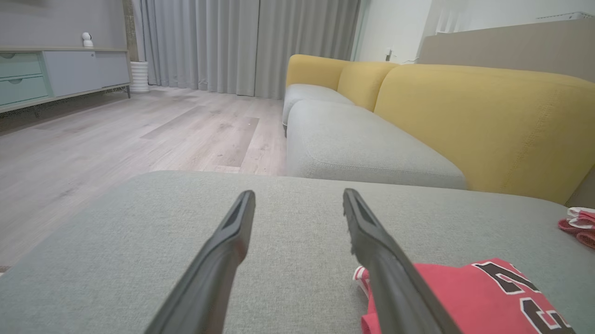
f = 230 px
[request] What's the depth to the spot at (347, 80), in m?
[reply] 2.366 m
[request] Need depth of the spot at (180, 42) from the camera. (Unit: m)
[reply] 3.301 m
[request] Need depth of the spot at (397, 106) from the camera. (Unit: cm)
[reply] 133.5 cm
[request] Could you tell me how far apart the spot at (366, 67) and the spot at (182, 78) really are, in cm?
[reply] 295.4 cm
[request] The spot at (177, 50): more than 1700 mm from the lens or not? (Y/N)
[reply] Y
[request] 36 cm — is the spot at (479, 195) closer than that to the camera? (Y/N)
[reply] N
